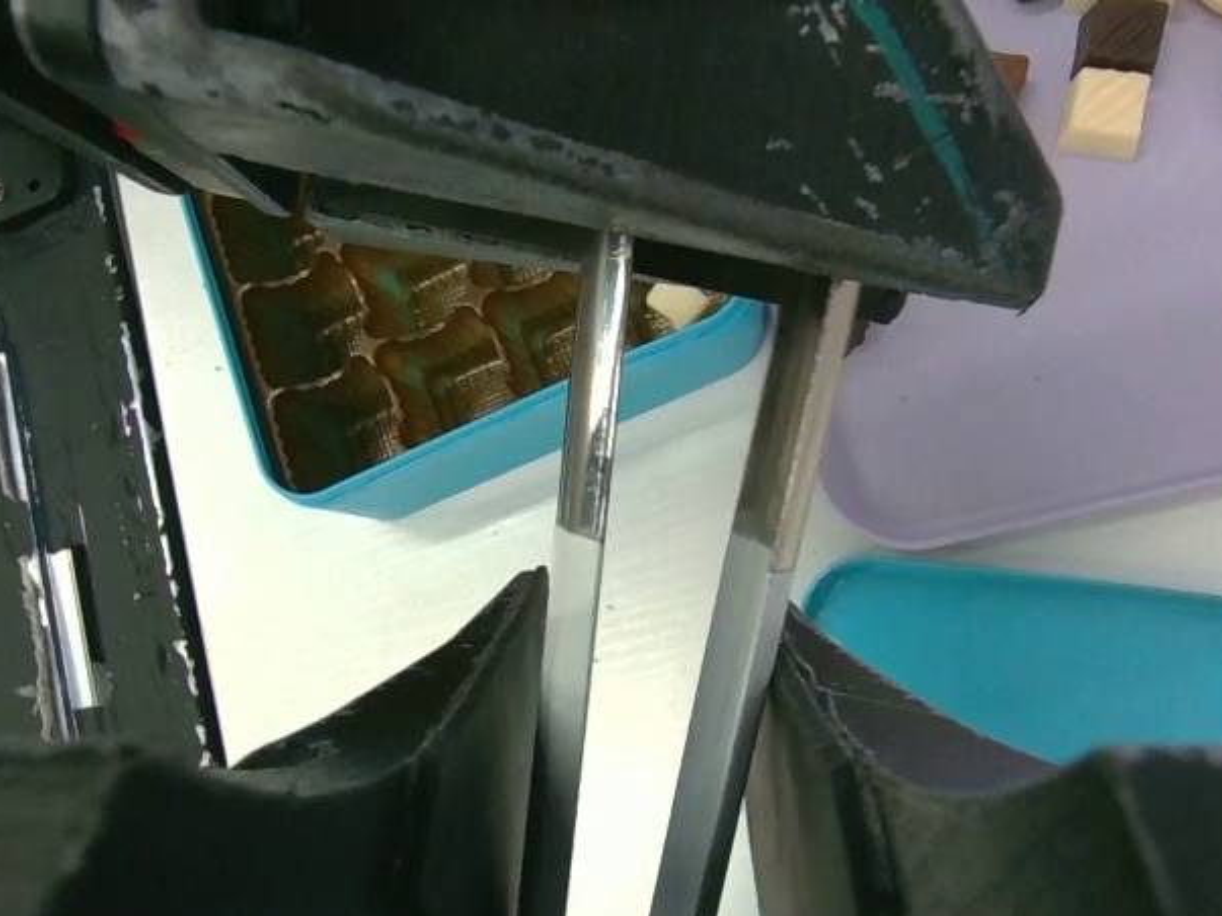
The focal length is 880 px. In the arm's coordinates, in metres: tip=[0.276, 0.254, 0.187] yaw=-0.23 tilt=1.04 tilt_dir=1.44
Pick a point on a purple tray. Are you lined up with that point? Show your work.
Purple tray: pixel (1168, 386)
Where the gripper would land, going straight down: (638, 587)
Gap right in the image ≈ 0.153 m
Gap up in the image ≈ 0.073 m
Image right, in the arm's axes = (cos(yaw), sin(yaw)) = (cos(-0.23), sin(-0.23)) = (0.974, -0.228)
Image up, in the arm's axes = (-sin(yaw), cos(yaw)) = (0.228, 0.974)
Move = gap right × image right + gap up × image up = 0.153 × (0.974, -0.228) + 0.073 × (0.228, 0.974) = (0.166, 0.036) m
Goal = tip + move = (0.276, 0.254) + (0.166, 0.036) = (0.442, 0.290) m
Distance to move = √(0.166² + 0.036²) = 0.170 m
Lined up (within 0.02 m)? 0.170 ≥ 0.02, so no
